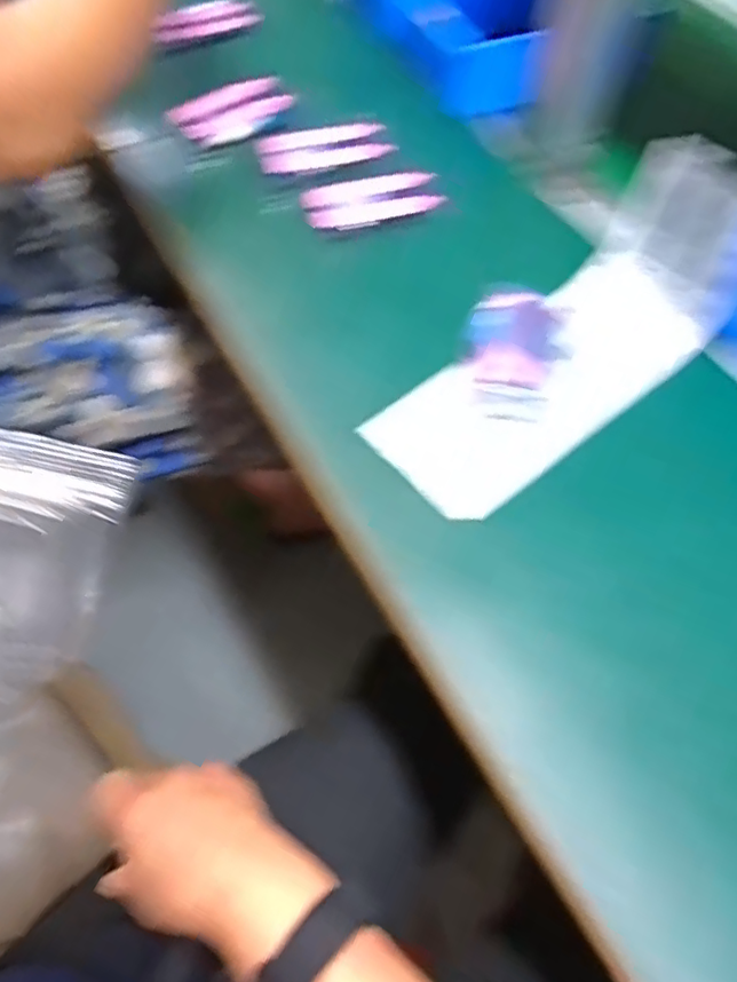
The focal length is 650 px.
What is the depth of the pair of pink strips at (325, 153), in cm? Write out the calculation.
Endpoints: (259, 164), (393, 146)
Real span ≈ 11.3 cm
Span in the image = sqrt((393 - 259)^2 + (164 - 146)^2) = 135 px
Depth = focal length * real span / span in the image = 650 * 11.3 / 135 = 54.4 cm
